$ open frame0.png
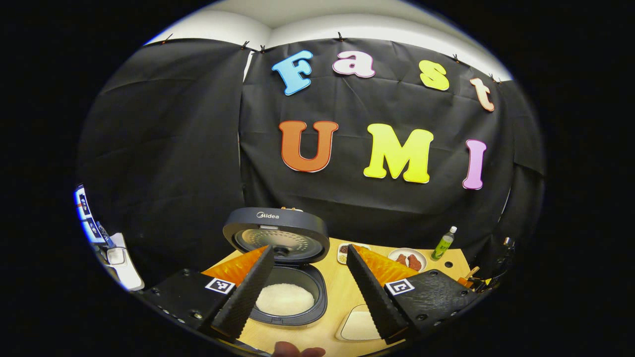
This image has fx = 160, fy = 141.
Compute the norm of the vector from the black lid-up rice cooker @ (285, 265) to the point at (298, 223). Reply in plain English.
Straight-line distance, the black lid-up rice cooker @ (285, 265) to the point at (298, 223): 25 centimetres.

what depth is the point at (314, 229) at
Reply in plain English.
In this image, the depth of the point at (314, 229) is roughly 26 centimetres.

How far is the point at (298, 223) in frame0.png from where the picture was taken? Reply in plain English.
The z-distance from the camera to the point at (298, 223) in frame0.png is 25 centimetres.

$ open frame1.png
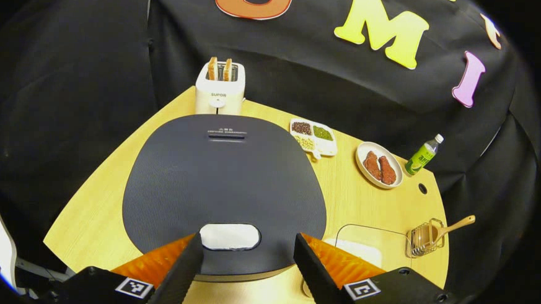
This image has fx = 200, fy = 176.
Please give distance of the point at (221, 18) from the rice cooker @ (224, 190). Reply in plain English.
As the crow flies, the point at (221, 18) to the rice cooker @ (224, 190) is 70 centimetres.

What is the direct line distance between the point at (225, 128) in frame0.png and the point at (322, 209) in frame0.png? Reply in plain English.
Measured in 3D, the distance from the point at (225, 128) in frame0.png to the point at (322, 209) in frame0.png is 77 centimetres.

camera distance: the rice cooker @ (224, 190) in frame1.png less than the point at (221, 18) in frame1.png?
yes

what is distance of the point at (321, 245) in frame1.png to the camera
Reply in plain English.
By my estimate, the point at (321, 245) in frame1.png is 13 centimetres from the camera.

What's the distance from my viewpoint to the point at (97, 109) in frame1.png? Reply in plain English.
By my estimate, the point at (97, 109) in frame1.png is 56 centimetres from the camera.

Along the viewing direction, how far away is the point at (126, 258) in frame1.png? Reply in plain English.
From where the picture was taken, the point at (126, 258) in frame1.png is about 23 centimetres away.

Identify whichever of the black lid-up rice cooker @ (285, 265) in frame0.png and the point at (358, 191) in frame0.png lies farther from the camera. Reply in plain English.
Looking at the black lid-up rice cooker @ (285, 265) in frame0.png and the point at (358, 191) in frame0.png, the one further back is the point at (358, 191) in frame0.png.

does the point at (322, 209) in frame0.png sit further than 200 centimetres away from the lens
no

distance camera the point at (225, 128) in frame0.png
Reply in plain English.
From where the picture was taken, the point at (225, 128) in frame0.png is about 76 centimetres away.

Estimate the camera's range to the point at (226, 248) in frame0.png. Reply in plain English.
The point at (226, 248) in frame0.png appears at a camera distance of 87 centimetres.

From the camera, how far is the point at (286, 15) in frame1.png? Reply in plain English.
The depth of the point at (286, 15) in frame1.png is 52 centimetres.

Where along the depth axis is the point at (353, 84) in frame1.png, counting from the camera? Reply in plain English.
Measured from the camera, the point at (353, 84) in frame1.png is 65 centimetres away.

